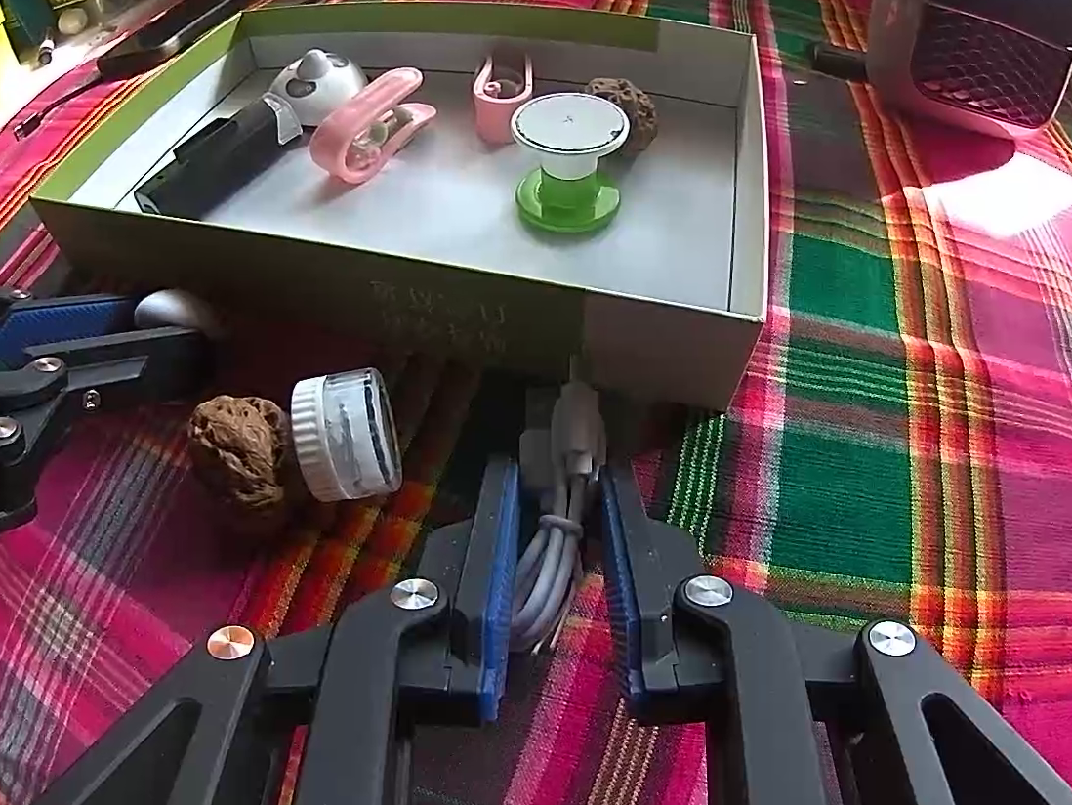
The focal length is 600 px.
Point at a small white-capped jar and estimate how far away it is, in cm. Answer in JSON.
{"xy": [347, 439], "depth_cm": 11.1}
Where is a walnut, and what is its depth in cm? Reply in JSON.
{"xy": [241, 448], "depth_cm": 10.6}
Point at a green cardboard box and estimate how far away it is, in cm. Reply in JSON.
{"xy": [654, 346], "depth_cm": 12.9}
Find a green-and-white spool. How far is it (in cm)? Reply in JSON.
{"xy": [568, 160], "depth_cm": 16.1}
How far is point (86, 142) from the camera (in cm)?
17.2
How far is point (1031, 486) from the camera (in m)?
0.12
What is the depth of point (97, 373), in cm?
10.7
